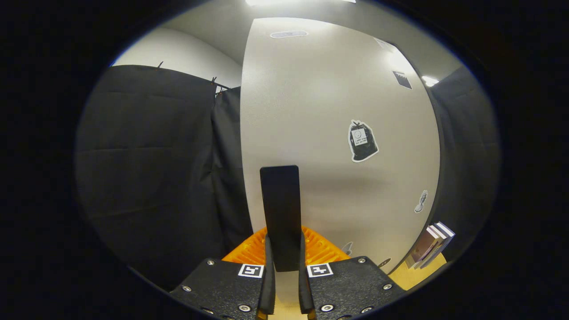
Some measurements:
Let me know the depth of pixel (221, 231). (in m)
approx. 0.925 meters
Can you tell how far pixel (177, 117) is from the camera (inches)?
approx. 28.8 inches
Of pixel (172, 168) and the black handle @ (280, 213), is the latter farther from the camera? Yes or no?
no
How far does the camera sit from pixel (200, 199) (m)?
approx. 0.854 meters
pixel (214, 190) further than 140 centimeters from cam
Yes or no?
no
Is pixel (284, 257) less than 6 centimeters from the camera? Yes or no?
no
